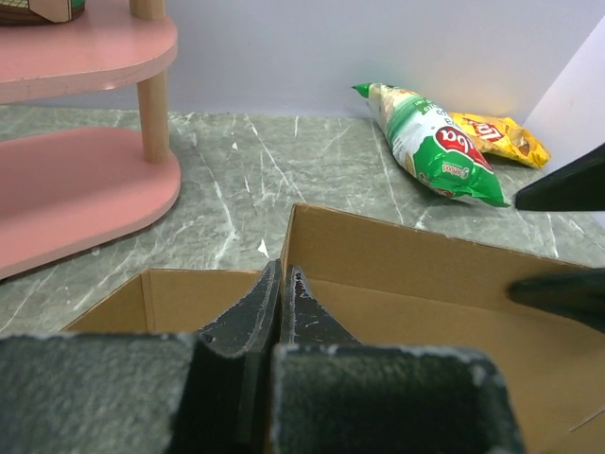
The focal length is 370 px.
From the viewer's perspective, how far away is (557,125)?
28.98 inches

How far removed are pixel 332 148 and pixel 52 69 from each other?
1.381 feet

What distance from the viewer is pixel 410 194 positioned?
1.869 feet

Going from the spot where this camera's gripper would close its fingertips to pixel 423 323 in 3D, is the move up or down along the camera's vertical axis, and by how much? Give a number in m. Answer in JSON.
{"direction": "down", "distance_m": 0.033}

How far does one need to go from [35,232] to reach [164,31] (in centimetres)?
22.4

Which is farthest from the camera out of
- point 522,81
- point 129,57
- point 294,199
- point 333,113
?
point 522,81

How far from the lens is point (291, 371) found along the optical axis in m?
0.032

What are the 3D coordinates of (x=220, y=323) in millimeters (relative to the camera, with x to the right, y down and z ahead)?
(-19, 22, 87)

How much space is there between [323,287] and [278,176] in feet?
1.192

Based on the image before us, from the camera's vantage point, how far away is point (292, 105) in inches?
25.61

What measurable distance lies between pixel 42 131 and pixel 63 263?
22.7cm

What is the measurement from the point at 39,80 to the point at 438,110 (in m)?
0.488

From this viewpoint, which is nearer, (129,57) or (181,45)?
(129,57)

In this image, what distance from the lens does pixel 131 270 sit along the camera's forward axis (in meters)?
0.378

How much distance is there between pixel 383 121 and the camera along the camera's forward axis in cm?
61.4

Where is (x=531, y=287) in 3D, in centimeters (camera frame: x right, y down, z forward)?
(10.6, 2.7, 16.9)

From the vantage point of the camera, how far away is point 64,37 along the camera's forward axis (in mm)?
281

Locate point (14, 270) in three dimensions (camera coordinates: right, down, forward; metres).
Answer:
(-0.260, 0.038, 0.332)

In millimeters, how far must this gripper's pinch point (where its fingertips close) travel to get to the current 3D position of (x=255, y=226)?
311

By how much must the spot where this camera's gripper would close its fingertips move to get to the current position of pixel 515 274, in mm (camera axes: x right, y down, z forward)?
(108, 4, 26)

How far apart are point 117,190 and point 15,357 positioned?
41.9 centimetres

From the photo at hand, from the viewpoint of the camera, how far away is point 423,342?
0.206 metres

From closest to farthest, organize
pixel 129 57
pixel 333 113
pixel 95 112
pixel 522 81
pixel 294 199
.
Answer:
pixel 129 57, pixel 294 199, pixel 95 112, pixel 333 113, pixel 522 81

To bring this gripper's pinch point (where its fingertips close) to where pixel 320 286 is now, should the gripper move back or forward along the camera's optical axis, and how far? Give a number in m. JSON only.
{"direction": "forward", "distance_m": 0.035}

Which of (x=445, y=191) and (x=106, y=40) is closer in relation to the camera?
(x=106, y=40)

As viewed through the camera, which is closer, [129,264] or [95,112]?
[129,264]

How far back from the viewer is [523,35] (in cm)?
65.3
